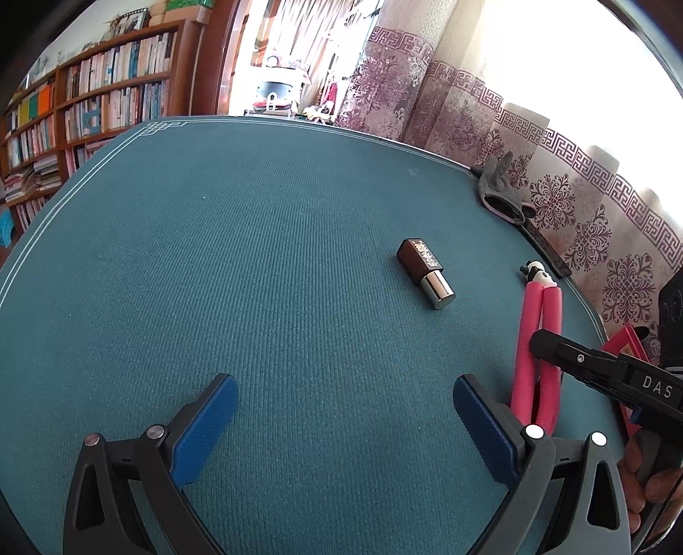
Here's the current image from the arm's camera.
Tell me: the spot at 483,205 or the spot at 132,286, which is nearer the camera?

spot at 132,286

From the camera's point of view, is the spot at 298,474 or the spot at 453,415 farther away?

spot at 453,415

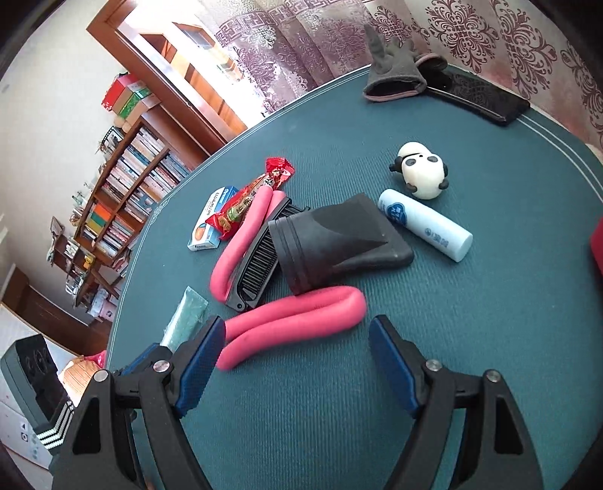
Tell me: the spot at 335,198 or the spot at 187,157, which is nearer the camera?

spot at 335,198

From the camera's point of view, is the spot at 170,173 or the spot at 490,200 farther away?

spot at 170,173

